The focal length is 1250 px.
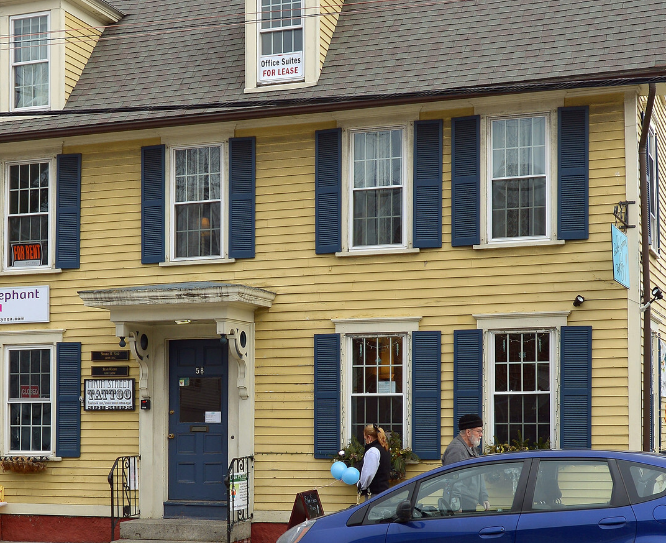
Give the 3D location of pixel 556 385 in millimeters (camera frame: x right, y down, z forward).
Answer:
(2683, 1366, 15248)

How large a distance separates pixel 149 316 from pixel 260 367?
165 centimetres

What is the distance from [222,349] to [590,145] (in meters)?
5.60

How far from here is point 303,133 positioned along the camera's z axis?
54.2 feet

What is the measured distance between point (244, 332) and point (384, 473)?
3.18m

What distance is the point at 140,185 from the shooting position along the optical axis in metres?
17.3

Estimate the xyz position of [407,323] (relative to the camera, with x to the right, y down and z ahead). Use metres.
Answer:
(0.94, 0.65, 15.93)

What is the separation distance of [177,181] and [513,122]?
4743mm

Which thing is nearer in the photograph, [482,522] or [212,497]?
[482,522]

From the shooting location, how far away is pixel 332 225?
641 inches

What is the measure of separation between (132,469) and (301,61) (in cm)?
599

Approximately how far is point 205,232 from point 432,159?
11.0ft

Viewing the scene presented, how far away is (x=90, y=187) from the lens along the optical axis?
17.6 meters

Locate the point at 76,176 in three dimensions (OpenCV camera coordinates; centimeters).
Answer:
(-367, -135, 1764)

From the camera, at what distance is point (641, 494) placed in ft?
33.3

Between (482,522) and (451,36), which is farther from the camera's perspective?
(451,36)

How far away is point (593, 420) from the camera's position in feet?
49.2

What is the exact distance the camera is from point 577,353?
1506cm

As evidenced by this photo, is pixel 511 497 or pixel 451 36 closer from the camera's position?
pixel 511 497

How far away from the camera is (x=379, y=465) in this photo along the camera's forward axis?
555 inches

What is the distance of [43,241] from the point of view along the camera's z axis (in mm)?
17908
